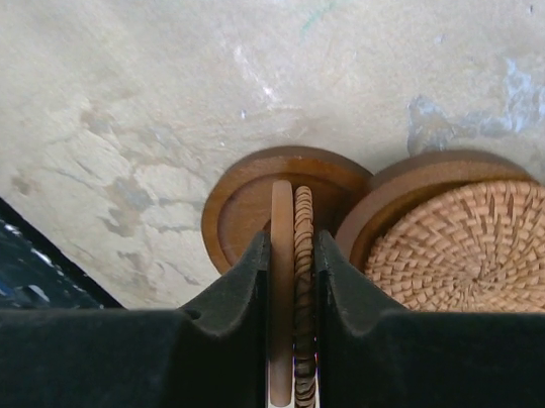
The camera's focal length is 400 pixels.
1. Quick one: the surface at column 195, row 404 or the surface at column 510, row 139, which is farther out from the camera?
the surface at column 510, row 139
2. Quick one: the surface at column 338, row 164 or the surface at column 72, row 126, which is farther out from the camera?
the surface at column 72, row 126
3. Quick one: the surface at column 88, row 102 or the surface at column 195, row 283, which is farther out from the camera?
the surface at column 195, row 283
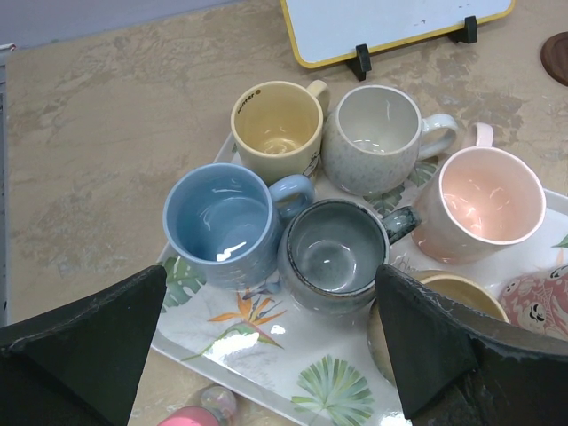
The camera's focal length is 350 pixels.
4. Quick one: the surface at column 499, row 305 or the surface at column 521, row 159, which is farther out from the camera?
the surface at column 521, row 159
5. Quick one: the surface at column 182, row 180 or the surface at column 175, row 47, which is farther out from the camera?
the surface at column 175, row 47
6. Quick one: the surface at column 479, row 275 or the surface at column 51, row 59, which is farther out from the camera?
the surface at column 51, row 59
